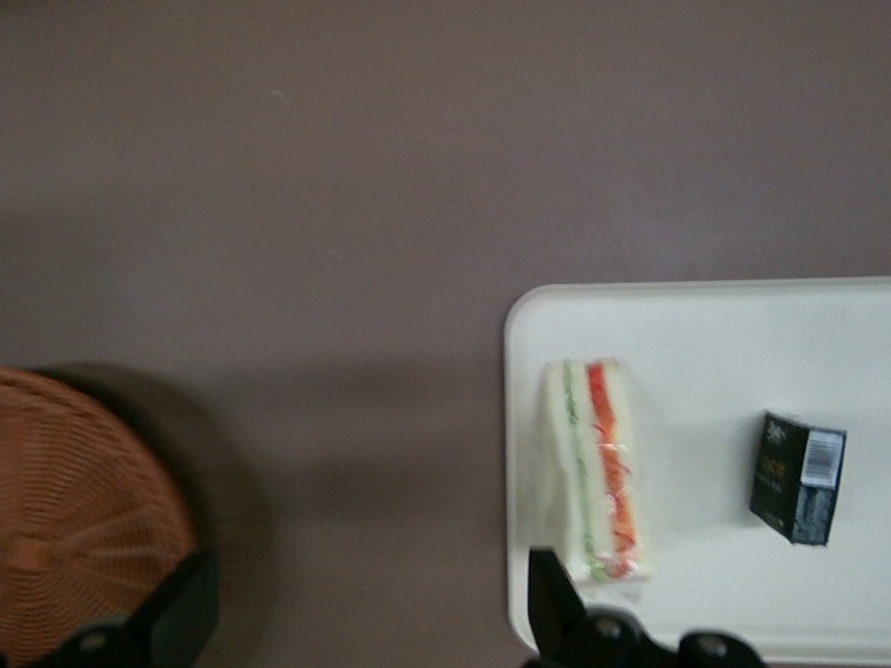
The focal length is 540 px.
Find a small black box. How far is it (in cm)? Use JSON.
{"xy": [798, 476], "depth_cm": 32.8}
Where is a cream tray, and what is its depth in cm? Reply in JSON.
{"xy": [724, 350], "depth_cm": 37.8}
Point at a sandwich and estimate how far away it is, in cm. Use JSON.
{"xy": [603, 473], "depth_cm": 35.5}
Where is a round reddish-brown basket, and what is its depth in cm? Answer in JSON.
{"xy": [71, 517], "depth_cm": 40.1}
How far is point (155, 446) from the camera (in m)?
0.411
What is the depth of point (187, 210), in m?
0.402
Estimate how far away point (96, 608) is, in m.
0.405
